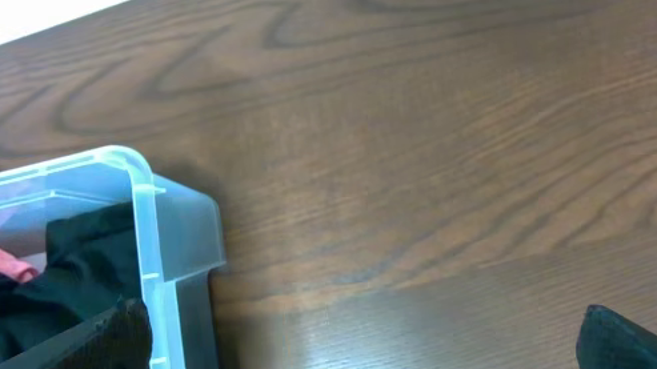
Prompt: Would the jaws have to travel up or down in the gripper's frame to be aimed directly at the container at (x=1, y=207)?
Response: down

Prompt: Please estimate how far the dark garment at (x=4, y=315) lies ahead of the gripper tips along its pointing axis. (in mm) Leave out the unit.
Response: 217

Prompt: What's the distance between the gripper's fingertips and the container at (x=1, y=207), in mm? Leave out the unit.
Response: 343

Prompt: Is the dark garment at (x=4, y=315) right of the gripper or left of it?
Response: left

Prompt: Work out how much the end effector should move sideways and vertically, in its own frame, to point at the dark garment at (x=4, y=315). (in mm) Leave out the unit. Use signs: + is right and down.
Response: (-316, 192)

